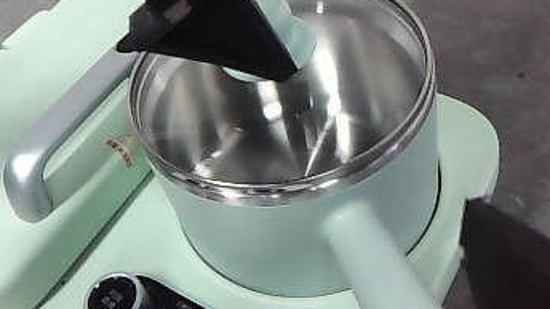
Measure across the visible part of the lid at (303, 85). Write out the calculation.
Actual span ≈ 15.2 cm
Endpoints: (162, 172), (416, 17)
Apparent span = √((416 − 162)² + (172 − 17)²) = 298 px
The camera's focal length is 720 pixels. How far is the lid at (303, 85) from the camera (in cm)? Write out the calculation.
Distance from the camera = focal length × actual span ÷ apparent span = 720 × 15.2 ÷ 298 = 36.7 cm
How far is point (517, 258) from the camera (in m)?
0.102
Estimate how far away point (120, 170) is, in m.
0.440
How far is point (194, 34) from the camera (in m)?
0.334
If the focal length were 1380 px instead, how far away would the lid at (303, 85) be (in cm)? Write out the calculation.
Distance from the camera = focal length × actual span ÷ apparent span = 1380 × 15.2 ÷ 298 = 70.4 cm
